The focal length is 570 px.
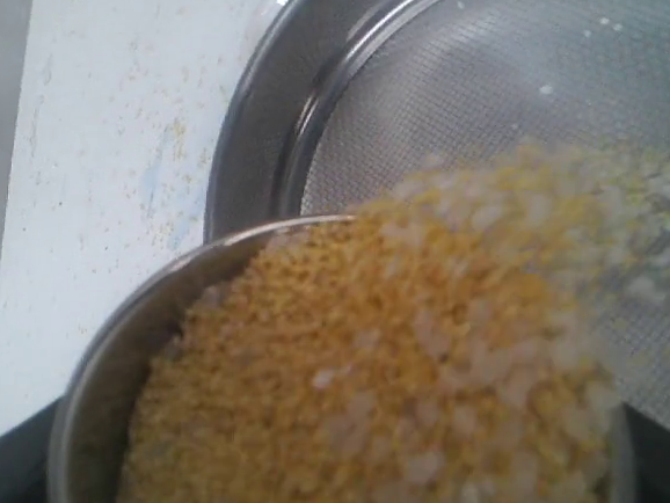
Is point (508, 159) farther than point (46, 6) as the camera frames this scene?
No

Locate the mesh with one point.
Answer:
[515,81]

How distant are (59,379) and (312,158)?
238 mm

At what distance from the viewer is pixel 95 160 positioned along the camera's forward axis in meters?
0.367

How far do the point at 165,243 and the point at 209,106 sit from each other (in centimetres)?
8.1

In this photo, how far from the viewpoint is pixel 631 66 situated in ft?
0.602

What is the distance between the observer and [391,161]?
23.6 centimetres

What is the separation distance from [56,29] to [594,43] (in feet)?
1.215

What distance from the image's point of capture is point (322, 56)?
0.766 feet

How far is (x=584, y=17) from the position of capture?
19.4cm

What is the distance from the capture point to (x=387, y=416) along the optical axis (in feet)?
0.253

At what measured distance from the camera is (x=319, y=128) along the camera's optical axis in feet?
0.820

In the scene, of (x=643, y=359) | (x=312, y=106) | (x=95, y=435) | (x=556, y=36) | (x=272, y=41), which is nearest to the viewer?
(x=95, y=435)

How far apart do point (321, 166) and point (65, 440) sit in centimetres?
19.3

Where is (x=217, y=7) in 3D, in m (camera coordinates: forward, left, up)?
(0.316, 0.066, 0.137)

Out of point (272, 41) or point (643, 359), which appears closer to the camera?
point (643, 359)

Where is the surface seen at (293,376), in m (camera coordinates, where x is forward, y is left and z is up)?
(0.082, 0.006, -0.018)

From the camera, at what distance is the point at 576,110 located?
193 mm
